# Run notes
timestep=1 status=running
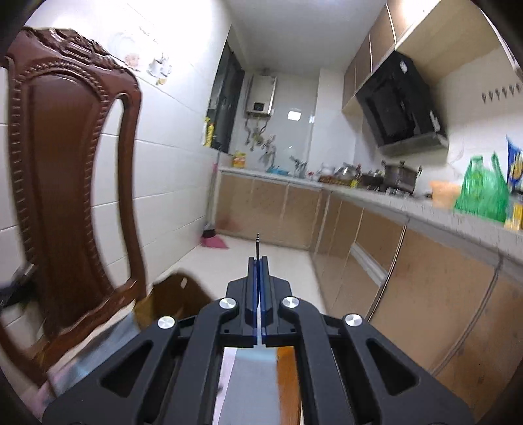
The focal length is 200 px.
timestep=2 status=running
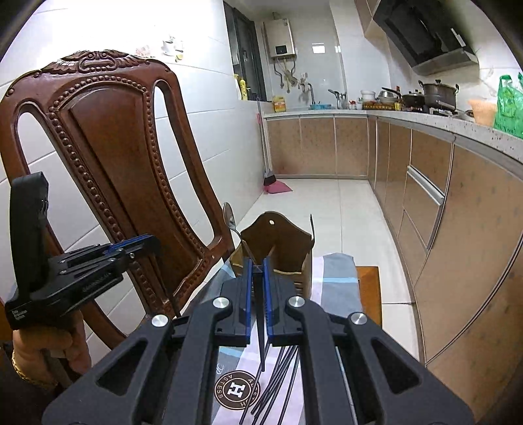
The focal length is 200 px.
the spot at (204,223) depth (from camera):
116 centimetres.
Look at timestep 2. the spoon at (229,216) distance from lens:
41 centimetres.
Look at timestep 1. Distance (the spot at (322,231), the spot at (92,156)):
174 centimetres.
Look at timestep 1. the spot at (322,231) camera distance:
174 centimetres.
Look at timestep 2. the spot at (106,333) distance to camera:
20 centimetres.
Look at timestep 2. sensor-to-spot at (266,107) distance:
217 centimetres.
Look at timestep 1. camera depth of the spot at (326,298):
119 centimetres.
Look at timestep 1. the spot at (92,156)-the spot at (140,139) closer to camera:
The spot at (92,156).
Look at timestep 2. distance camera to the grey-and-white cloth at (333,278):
42 centimetres.
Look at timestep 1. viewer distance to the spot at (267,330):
7 centimetres.
